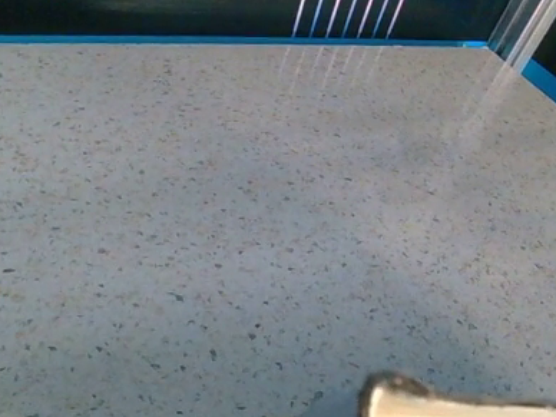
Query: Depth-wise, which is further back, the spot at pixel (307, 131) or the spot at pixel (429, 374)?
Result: the spot at pixel (307, 131)
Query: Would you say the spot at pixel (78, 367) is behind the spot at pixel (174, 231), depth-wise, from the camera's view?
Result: no
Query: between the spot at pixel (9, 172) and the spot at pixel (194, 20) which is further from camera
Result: the spot at pixel (194, 20)
